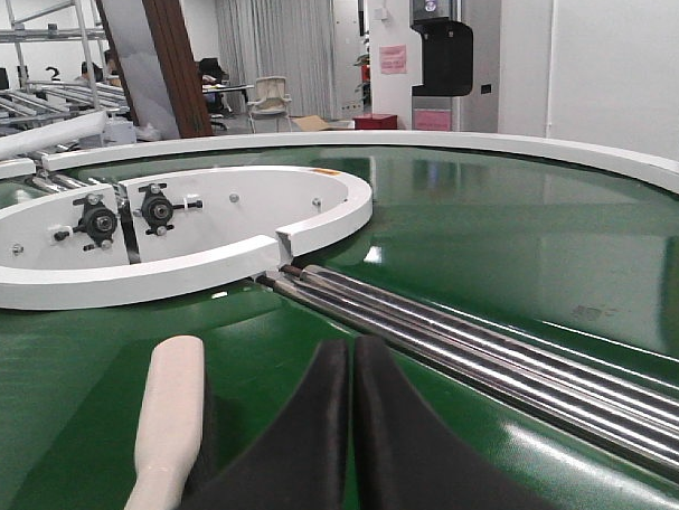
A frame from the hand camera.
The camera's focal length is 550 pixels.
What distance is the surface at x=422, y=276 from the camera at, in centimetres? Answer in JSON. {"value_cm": 66.0}
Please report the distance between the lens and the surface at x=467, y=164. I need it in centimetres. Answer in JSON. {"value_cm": 127.0}
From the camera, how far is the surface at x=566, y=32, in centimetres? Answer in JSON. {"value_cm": 344.8}
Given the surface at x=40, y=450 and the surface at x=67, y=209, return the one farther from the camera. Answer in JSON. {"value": "surface at x=67, y=209"}
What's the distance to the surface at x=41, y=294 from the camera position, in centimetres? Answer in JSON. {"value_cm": 61.3}
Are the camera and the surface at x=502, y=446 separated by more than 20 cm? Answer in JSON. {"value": true}
